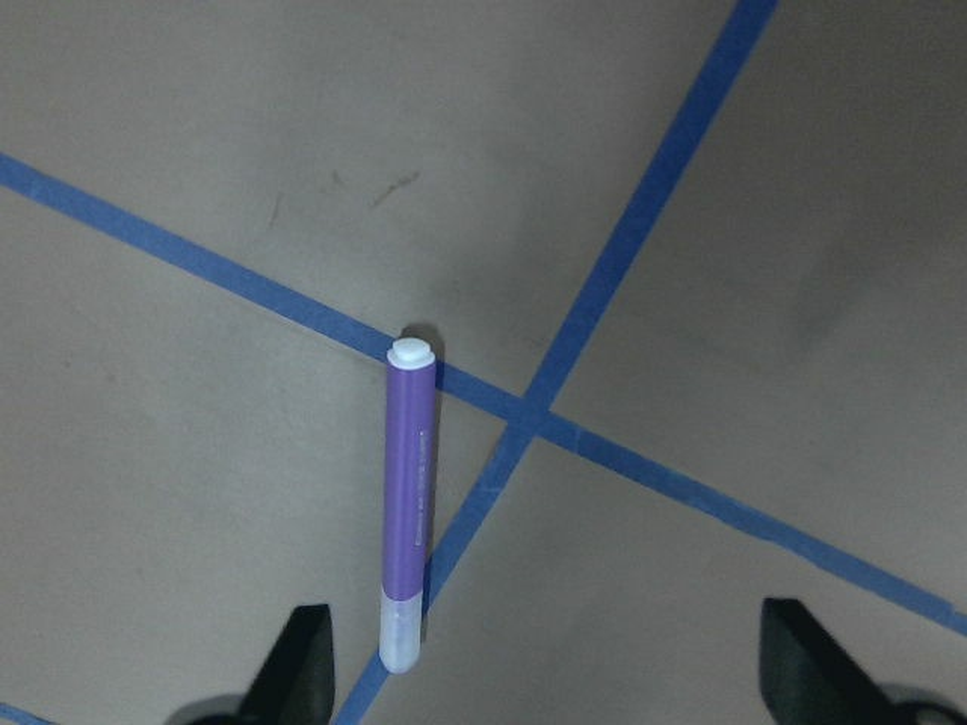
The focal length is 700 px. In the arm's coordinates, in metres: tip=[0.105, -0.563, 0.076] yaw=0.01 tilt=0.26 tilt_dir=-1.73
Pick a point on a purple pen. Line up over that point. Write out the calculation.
Purple pen: at (411, 370)
Going straight down, the gripper lands at: (535, 437)
Error right in the image ≈ -0.040 m
Error up in the image ≈ 0.031 m
Image right, in the arm's axes = (cos(yaw), sin(yaw)) = (cos(0.01), sin(0.01)) = (1.000, 0.010)
Image up, in the arm's axes = (-sin(yaw), cos(yaw)) = (-0.010, 1.000)
Move = error right × image right + error up × image up = -0.040 × (1.000, 0.010) + 0.031 × (-0.010, 1.000) = (-0.040, 0.031) m
Goal = tip + move = (0.105, -0.563) + (-0.040, 0.031) = (0.065, -0.532) m
Length of the move = √((-0.040)² + 0.031²) = 0.051 m
Lined up already (within 0.02 m)? 0.051 ≥ 0.02, so no
